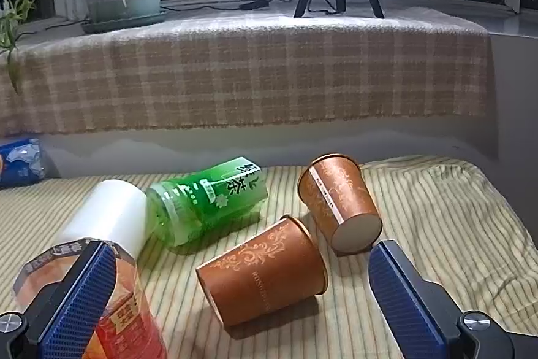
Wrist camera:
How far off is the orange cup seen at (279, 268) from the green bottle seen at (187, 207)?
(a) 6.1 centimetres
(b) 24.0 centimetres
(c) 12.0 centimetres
(c)

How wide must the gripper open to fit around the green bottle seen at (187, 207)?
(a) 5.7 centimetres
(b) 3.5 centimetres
(a)

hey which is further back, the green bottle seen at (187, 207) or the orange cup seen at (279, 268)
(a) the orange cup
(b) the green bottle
(b)

